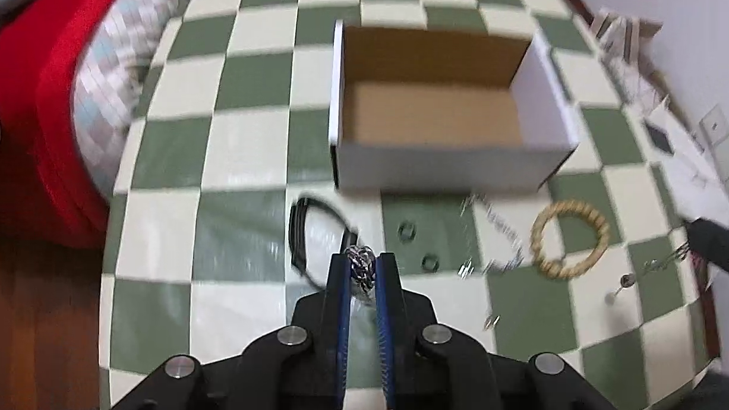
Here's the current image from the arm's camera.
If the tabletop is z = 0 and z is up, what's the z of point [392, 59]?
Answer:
1.2 in
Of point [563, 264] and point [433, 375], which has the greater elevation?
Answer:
point [433, 375]
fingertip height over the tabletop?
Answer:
5.2 in
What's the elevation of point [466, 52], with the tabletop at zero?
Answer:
1.7 in
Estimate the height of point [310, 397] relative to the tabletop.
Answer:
7.4 in
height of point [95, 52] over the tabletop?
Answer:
1.0 in
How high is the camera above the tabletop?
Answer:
10.3 in
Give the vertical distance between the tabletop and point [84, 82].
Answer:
0.9 in
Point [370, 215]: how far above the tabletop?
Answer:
0.0 in
